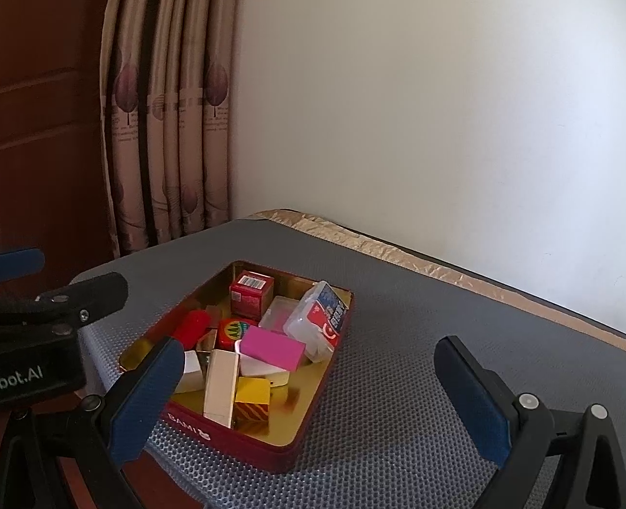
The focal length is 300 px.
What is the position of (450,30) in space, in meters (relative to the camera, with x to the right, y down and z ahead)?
(0.277, -0.451, 0.423)

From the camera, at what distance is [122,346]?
0.929 ft

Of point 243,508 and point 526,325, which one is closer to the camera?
point 243,508

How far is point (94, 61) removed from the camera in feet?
1.719

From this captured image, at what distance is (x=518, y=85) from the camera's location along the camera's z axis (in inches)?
15.46

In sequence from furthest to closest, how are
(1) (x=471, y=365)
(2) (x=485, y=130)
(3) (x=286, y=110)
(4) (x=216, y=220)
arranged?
(4) (x=216, y=220) > (3) (x=286, y=110) > (2) (x=485, y=130) > (1) (x=471, y=365)

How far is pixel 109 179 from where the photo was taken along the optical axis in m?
0.697

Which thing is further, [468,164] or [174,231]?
[174,231]

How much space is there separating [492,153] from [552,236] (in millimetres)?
208

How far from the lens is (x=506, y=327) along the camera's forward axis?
412 mm

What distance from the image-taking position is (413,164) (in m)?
0.586

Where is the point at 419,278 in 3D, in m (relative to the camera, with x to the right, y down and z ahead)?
(0.198, 0.044, 0.530)

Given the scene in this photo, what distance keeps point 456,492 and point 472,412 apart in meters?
0.191

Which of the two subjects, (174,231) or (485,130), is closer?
(485,130)

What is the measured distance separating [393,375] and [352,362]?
0.168 ft

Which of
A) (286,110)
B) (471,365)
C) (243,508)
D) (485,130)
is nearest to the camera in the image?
(471,365)

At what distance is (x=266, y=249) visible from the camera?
21.47 inches

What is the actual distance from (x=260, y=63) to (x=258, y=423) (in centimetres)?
85.3

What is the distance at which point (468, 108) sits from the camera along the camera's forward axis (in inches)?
18.70

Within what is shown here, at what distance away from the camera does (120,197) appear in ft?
2.347

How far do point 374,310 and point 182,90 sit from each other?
0.819 meters

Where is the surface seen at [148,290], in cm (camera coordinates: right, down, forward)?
(-23.5, 5.1, 37.8)

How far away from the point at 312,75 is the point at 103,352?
2.324 feet
